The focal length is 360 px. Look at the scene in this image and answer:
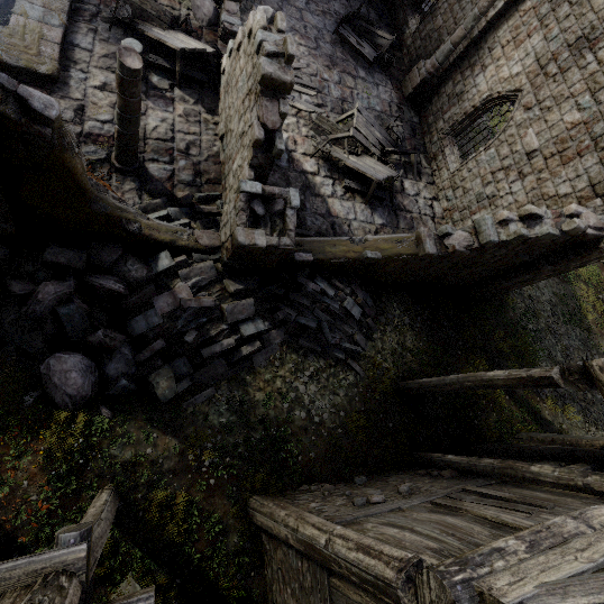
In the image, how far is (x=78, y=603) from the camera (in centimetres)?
296

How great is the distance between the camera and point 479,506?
20.8 ft

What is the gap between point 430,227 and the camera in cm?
1489

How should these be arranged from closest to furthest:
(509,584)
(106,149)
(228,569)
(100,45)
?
(509,584) → (228,569) → (106,149) → (100,45)

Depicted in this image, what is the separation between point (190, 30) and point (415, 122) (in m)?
10.4

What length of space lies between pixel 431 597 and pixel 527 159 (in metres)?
13.2

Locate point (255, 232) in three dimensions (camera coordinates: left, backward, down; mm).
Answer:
(1077, -8008, -1564)

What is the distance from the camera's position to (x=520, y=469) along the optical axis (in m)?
7.85

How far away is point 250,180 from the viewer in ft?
28.3

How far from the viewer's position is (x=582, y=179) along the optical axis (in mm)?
11117

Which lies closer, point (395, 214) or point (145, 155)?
point (145, 155)

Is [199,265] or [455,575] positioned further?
[199,265]

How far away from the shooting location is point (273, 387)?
941 cm

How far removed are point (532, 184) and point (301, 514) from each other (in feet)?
40.5

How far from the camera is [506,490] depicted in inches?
289

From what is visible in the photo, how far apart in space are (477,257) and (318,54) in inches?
440

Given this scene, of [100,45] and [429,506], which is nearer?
[429,506]

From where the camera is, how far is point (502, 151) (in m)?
13.3

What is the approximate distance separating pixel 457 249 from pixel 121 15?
12579mm

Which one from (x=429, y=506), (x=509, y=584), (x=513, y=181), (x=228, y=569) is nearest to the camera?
(x=509, y=584)

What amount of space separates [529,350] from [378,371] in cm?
759

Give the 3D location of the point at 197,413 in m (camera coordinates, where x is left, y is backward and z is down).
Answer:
(2.45, -8.22, 2.57)

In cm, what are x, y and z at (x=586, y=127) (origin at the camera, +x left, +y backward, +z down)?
(-834, -1102, -517)
